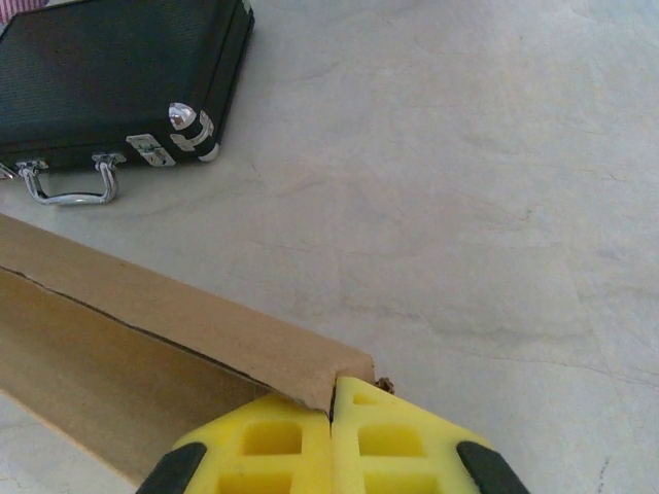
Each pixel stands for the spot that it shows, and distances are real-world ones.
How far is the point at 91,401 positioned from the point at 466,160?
0.288 metres

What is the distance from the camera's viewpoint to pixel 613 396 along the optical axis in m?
0.221

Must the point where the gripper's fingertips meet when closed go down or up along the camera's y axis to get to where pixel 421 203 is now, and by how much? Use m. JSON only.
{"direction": "up", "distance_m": 0.069}

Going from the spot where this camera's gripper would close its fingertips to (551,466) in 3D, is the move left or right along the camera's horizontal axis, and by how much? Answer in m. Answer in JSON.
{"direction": "right", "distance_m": 0.119}

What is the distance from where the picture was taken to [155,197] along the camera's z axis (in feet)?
1.236

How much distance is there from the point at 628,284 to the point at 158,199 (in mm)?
371

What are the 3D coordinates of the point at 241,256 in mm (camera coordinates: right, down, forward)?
(-66, 7, 324)

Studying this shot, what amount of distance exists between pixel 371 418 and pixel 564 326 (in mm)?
219

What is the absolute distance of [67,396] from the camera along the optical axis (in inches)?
4.19

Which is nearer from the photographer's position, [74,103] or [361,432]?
[361,432]

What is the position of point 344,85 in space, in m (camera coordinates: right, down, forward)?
(0.019, -0.153, 0.379)

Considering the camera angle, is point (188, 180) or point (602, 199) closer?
point (602, 199)

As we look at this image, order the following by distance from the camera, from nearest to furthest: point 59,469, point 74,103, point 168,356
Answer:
point 168,356, point 59,469, point 74,103

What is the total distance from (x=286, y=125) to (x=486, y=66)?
7.18 inches

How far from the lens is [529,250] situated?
26.8 centimetres

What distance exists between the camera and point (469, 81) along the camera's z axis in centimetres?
34.4

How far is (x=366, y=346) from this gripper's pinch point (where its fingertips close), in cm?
17.8

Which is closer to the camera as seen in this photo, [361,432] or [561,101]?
[361,432]

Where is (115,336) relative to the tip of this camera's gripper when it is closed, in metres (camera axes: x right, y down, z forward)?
(-0.057, -0.012, 0.013)

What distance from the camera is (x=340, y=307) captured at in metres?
0.284

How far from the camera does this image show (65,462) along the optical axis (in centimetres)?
28.4

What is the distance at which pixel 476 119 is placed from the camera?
32.5 centimetres

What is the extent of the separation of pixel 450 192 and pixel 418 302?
0.291 ft

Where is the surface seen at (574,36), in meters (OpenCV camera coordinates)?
(0.210, -0.179, 0.337)

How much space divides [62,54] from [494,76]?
0.418 metres

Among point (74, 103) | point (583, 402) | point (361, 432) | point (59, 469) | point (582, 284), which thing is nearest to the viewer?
point (361, 432)

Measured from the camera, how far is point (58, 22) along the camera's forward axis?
0.438m
